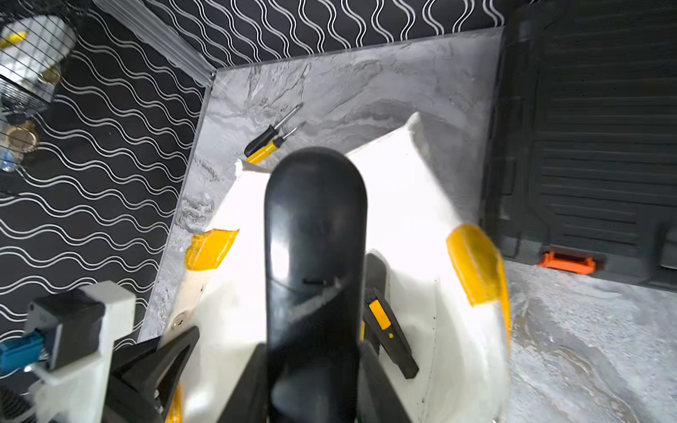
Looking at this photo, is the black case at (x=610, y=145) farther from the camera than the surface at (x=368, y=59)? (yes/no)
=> No.
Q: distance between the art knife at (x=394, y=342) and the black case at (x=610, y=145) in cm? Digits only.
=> 28.8
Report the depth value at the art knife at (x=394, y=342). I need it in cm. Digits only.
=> 36.0
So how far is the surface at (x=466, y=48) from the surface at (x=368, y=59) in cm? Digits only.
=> 15.8
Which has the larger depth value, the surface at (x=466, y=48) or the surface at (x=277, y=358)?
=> surface at (x=466, y=48)
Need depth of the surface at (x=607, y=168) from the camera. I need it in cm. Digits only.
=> 28.6
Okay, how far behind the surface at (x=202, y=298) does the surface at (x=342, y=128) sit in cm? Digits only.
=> 21.6
